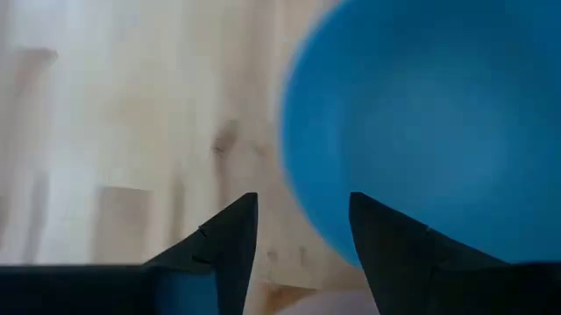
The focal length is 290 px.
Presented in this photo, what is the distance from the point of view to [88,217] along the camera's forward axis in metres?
0.214

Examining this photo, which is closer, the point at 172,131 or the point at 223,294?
the point at 223,294

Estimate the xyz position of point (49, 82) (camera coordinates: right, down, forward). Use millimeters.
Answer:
(-181, -60, 221)

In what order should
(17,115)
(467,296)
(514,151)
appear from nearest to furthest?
(467,296), (514,151), (17,115)

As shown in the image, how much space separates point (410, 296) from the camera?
2.64 inches

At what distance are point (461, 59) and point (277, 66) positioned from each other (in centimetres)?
12.0

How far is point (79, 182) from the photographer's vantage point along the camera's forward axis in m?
0.216

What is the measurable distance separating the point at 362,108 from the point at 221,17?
122 mm

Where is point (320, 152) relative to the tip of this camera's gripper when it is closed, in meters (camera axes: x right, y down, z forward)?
(0.016, -0.022, 0.076)

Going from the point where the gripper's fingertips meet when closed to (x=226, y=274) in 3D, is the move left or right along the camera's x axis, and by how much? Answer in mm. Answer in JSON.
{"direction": "left", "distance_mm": 22}

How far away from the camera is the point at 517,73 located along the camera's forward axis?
173 millimetres

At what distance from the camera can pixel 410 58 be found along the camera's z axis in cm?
18.4

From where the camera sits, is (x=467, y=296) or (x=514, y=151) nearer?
(x=467, y=296)

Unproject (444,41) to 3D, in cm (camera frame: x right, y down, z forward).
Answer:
(10.5, -7.5, 18.0)

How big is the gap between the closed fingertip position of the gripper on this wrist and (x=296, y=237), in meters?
0.096

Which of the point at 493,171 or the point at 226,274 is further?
the point at 493,171

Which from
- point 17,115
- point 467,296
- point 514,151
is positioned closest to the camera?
point 467,296

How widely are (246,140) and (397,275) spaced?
14.8 centimetres

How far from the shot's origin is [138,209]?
0.210 meters

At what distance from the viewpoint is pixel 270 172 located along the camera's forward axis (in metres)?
0.201

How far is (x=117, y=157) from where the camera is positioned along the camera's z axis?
0.699ft

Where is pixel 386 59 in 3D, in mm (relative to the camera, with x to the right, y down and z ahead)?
(69, -65, 183)

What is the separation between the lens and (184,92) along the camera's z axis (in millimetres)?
209

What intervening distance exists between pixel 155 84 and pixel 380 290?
0.202m

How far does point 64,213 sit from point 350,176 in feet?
0.710

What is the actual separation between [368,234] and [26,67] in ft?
0.926

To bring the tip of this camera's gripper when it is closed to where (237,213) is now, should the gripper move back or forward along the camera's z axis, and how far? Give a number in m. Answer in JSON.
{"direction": "back", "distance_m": 0.026}
